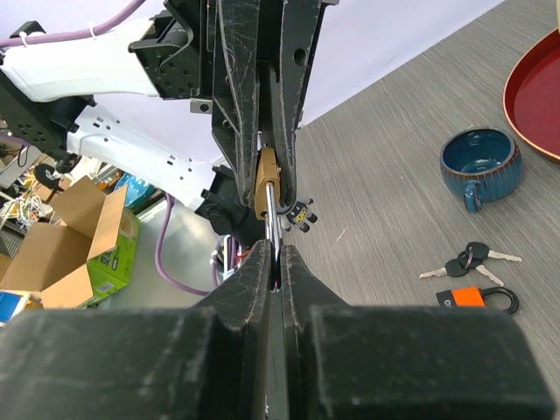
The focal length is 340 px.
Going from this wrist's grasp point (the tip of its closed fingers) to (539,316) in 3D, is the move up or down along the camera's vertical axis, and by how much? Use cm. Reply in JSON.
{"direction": "down", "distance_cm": 8.5}

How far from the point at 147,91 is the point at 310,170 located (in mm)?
368

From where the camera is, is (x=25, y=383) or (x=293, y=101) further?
(x=293, y=101)

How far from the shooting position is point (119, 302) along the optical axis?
760 mm

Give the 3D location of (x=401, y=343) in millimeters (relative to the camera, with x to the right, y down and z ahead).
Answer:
(11, 12, 32)

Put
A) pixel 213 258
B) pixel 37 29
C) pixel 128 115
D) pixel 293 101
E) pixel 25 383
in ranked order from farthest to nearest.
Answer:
pixel 128 115, pixel 213 258, pixel 37 29, pixel 293 101, pixel 25 383

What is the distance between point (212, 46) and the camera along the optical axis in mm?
199

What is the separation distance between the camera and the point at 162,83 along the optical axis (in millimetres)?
314

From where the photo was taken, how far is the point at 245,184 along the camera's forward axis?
18.0 centimetres

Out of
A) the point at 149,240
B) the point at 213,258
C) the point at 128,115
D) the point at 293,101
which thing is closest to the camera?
the point at 293,101

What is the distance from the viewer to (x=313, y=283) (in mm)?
96

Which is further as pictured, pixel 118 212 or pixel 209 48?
pixel 118 212

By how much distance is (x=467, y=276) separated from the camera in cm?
38.3

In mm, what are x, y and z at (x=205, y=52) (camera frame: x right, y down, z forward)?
(-48, -98, 213)

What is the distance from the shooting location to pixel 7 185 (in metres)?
0.749

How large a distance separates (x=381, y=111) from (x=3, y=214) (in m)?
4.402

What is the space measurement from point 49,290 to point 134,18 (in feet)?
1.869

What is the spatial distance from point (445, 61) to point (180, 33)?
0.505 m

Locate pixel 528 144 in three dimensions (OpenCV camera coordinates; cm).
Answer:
(30.5, -8.0, 41.8)

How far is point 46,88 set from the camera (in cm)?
37.2

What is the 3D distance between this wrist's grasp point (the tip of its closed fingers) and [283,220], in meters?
0.083

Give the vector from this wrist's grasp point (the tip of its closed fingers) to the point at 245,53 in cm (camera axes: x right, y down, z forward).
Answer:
(-1.6, -9.9, 2.8)

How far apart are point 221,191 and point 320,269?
186 millimetres

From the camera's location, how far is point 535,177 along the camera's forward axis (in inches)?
15.87

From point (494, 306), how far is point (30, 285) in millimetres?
862

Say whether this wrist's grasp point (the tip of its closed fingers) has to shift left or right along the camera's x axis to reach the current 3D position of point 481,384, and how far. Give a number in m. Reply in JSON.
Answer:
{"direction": "right", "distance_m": 0.020}
